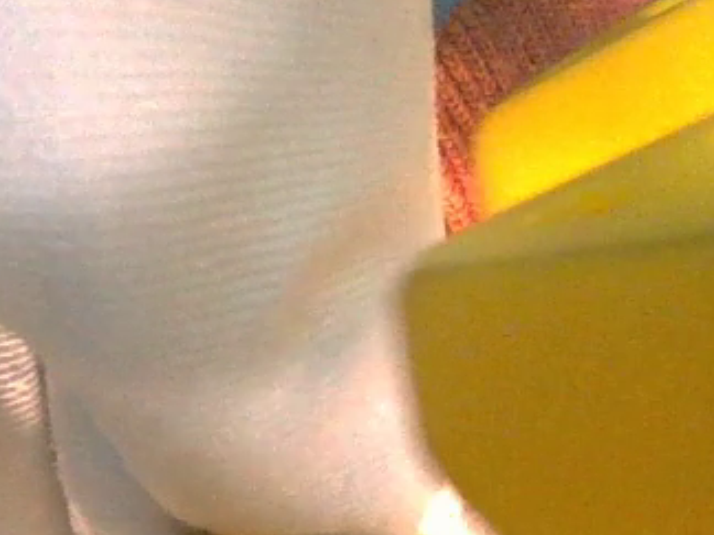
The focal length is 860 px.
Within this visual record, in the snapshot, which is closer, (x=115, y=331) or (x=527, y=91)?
(x=115, y=331)

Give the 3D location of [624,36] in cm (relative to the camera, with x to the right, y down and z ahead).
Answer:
(2.9, -2.5, 9.3)

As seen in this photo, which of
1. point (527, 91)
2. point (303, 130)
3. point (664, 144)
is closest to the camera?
point (664, 144)

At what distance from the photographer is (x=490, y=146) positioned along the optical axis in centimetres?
9.8

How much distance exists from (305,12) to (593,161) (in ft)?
0.13

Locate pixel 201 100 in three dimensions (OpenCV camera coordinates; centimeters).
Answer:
(-1.2, -1.3, 6.5)

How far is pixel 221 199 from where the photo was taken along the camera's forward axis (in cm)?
6.7

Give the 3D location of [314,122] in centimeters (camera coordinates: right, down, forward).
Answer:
(-0.4, -1.2, 7.2)

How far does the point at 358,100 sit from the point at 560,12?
0.234 feet

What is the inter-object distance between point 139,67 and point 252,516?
0.04 m

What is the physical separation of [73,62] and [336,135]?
2.3 centimetres

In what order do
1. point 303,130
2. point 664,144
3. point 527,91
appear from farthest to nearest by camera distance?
point 527,91, point 303,130, point 664,144

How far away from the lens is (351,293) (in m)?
0.08

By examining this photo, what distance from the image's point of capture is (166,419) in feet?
0.24

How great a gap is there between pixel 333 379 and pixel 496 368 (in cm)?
3.1

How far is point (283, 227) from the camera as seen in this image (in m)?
0.07

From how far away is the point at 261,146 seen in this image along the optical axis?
0.226ft

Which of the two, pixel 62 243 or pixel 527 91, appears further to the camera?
pixel 527 91

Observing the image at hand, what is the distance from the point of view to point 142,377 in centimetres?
7.0

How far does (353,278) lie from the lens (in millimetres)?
76

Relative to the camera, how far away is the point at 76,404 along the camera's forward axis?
88mm
